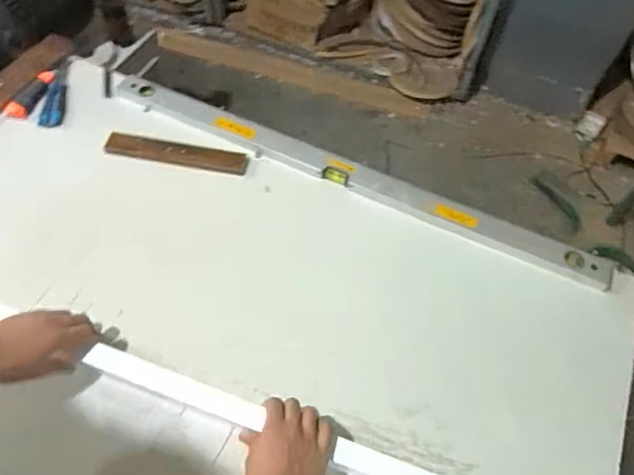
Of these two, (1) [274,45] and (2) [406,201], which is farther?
(1) [274,45]

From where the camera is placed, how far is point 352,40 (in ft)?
7.191

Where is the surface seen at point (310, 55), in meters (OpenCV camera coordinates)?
(-0.027, -0.808, 2.208)

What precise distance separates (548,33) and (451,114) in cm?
46.4

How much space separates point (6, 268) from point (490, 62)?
186.5 centimetres

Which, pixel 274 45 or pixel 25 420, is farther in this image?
pixel 274 45

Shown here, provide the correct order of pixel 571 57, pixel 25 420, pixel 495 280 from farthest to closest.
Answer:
1. pixel 571 57
2. pixel 495 280
3. pixel 25 420

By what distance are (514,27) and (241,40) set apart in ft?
3.801

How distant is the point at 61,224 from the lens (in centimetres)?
89.9

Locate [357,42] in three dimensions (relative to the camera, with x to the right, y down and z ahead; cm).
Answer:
(17.9, -85.8, 218.7)

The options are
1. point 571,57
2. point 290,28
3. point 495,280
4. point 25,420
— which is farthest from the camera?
point 290,28

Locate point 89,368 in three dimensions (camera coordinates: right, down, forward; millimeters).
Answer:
(-319, 183, 701)

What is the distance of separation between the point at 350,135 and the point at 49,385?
5.520 ft

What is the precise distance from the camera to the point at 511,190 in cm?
195.5

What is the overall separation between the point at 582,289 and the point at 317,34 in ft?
5.597

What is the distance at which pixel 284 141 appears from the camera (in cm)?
93.4

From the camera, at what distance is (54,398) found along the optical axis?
68.7cm

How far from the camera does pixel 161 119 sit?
3.153ft

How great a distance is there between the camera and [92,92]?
39.75 inches

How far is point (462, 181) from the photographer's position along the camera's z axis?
2021 millimetres

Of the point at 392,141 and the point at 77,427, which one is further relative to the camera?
the point at 392,141

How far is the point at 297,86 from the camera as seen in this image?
7.238ft

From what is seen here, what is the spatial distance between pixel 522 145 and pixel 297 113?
966 millimetres
